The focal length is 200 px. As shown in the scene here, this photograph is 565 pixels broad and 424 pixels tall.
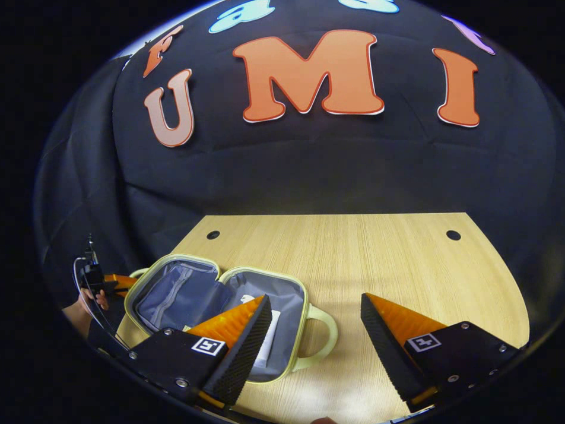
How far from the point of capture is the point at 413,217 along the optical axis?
550mm

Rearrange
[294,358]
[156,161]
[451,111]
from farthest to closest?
[156,161]
[451,111]
[294,358]

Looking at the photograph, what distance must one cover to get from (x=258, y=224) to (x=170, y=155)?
17.54 inches

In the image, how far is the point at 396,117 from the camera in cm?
34.9

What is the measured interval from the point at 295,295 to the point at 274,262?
15.3 cm

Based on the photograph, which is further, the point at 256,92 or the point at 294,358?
the point at 256,92

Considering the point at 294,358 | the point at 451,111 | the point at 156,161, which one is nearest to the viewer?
the point at 294,358

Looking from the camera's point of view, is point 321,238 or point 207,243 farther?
point 207,243

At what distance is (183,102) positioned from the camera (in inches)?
16.97

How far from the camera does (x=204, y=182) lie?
635 mm

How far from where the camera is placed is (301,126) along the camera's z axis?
17.13 inches

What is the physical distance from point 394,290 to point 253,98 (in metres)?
0.63

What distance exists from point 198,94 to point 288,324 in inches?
27.13

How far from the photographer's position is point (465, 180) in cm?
38.2

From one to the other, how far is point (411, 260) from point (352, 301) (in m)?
0.21

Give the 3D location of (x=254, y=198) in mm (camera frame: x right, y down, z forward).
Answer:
(-94, -53, 644)

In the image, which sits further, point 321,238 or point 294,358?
point 321,238

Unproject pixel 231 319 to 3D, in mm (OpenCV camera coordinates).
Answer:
(-37, 80, 105)

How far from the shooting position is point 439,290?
297mm

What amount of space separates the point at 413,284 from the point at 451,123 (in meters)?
0.49

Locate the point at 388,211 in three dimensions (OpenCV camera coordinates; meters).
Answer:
(0.345, -0.005, 0.557)

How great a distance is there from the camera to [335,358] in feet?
0.80

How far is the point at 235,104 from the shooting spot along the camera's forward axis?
42.1 cm
